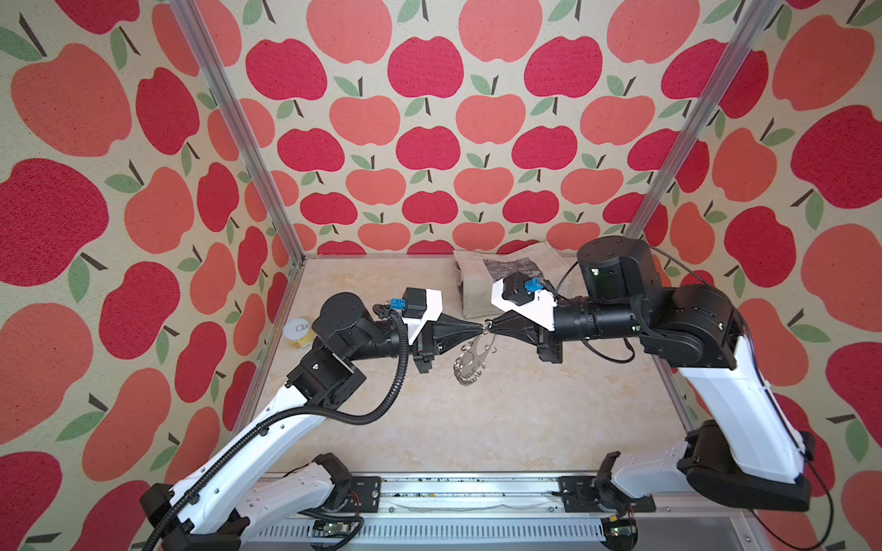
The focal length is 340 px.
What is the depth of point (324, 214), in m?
1.155
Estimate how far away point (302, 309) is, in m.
1.105
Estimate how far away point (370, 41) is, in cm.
78.9
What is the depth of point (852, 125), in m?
0.555
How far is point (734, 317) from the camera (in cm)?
35.5
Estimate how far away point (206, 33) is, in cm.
75.8
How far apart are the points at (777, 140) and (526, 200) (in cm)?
59.1
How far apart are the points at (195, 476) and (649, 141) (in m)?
1.223
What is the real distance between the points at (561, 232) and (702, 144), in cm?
44.3
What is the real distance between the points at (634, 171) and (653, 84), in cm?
24.5
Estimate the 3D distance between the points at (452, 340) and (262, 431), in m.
0.279
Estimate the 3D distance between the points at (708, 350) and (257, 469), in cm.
53.0
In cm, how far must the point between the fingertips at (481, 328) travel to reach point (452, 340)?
4.8
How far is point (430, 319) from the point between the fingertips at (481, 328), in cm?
10.5
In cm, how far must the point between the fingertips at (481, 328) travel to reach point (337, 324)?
20.9
